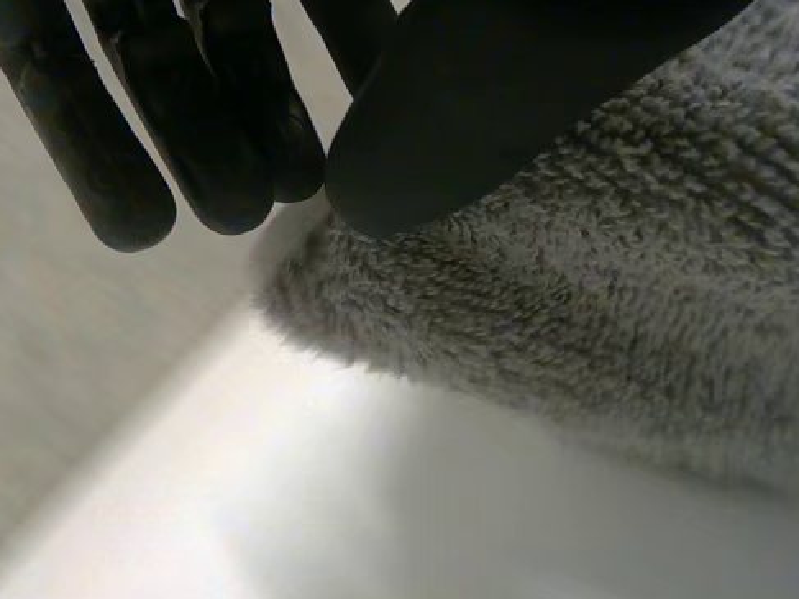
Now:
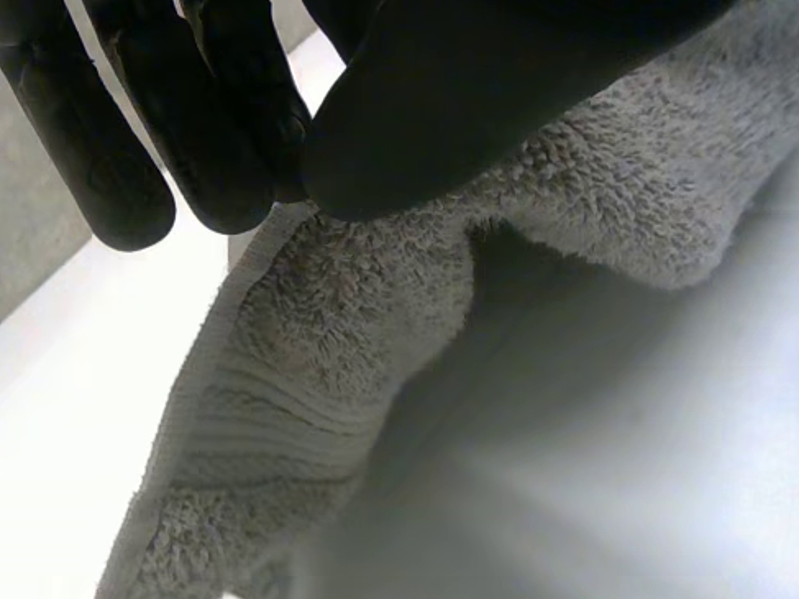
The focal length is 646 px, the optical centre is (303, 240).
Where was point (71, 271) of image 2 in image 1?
[223, 404]
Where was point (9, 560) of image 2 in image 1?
out of view
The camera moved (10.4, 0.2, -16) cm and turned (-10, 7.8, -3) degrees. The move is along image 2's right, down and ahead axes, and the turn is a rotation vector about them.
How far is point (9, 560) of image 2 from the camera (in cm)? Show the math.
Match in image 1: out of view, so can't triangulate
Depth by eye ≈ 35.0 cm
